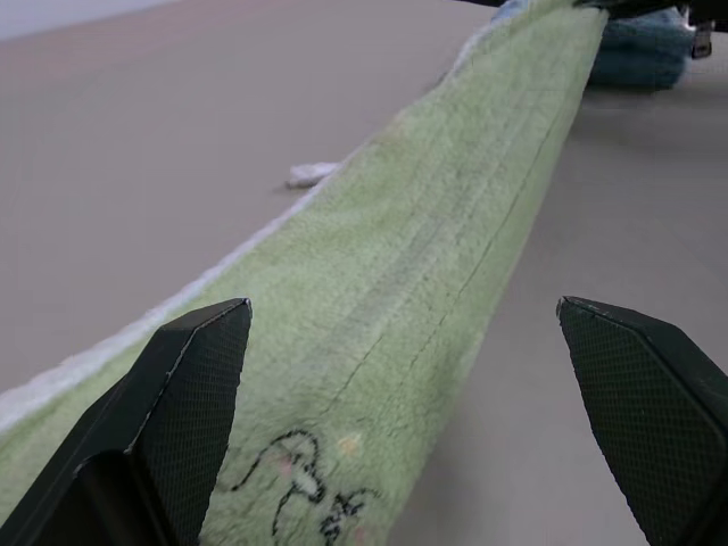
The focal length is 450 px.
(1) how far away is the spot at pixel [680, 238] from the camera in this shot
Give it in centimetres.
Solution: ~22.1 centimetres.
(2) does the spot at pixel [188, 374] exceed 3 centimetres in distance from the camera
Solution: Yes.
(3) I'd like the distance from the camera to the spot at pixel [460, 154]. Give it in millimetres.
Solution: ~220 millimetres.
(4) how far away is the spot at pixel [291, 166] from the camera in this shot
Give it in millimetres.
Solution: ~270 millimetres.
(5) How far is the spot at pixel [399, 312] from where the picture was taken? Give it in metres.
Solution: ~0.149 metres.
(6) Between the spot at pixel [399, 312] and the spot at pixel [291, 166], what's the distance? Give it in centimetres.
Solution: ~15.4 centimetres.
